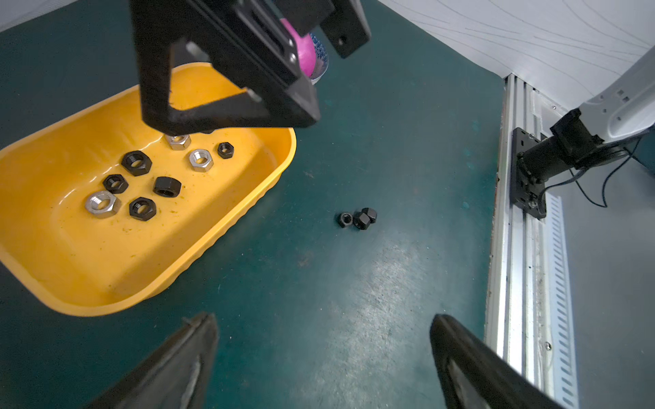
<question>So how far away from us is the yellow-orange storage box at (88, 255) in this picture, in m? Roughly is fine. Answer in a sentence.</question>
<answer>From the viewpoint of this photo, the yellow-orange storage box at (88, 255) is 0.22 meters away.</answer>
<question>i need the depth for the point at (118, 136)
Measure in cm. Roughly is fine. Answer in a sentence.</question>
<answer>Relative to the camera, the point at (118, 136) sits at a depth of 24 centimeters.</answer>
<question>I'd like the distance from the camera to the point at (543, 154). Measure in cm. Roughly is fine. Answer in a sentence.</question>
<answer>The camera sees the point at (543, 154) at a depth of 41 centimeters.</answer>
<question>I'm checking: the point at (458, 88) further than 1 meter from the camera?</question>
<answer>No</answer>
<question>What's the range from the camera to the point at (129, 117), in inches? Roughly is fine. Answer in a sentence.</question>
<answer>The point at (129, 117) lies at roughly 10 inches from the camera.</answer>
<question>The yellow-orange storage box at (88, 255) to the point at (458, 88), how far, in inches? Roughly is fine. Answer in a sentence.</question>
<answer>The estimated distance from the point at (458, 88) to the yellow-orange storage box at (88, 255) is 26 inches.</answer>
